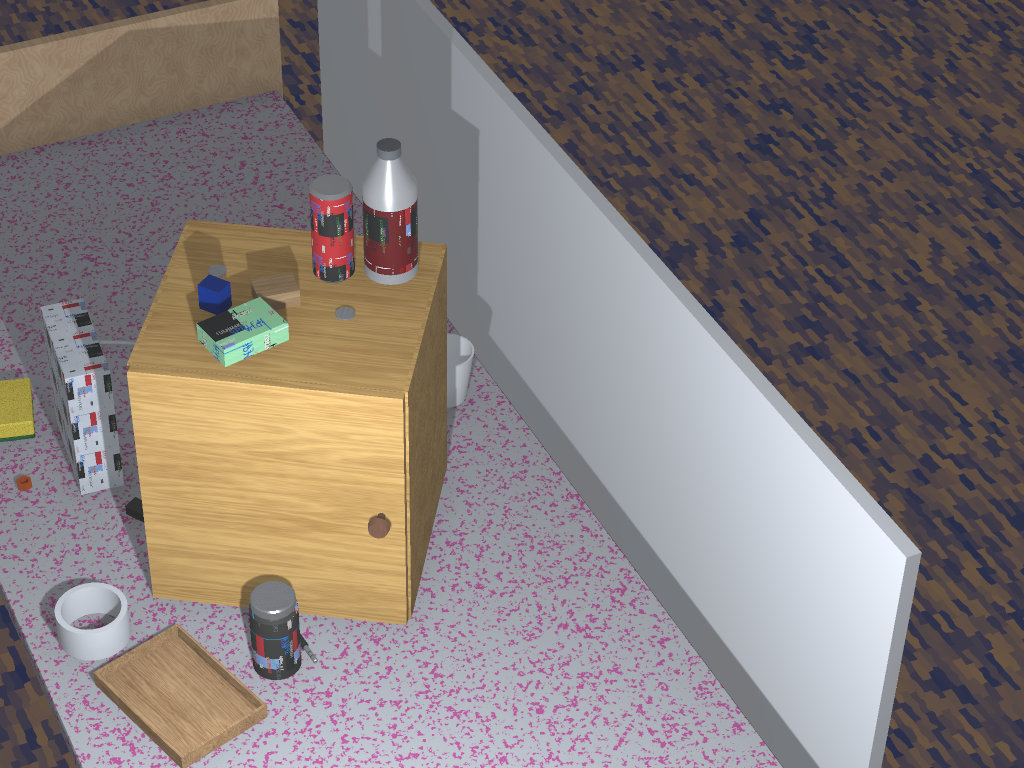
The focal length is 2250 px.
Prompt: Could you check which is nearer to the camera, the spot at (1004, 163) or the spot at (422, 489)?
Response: spot at (422, 489)

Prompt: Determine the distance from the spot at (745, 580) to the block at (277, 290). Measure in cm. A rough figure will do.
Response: 71

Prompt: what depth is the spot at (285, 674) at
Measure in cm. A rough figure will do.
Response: 282

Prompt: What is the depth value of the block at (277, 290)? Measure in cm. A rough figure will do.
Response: 278

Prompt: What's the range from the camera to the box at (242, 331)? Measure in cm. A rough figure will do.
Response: 271

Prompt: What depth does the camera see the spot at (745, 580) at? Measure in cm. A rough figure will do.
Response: 290

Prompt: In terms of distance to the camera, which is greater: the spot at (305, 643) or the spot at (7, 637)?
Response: spot at (7, 637)

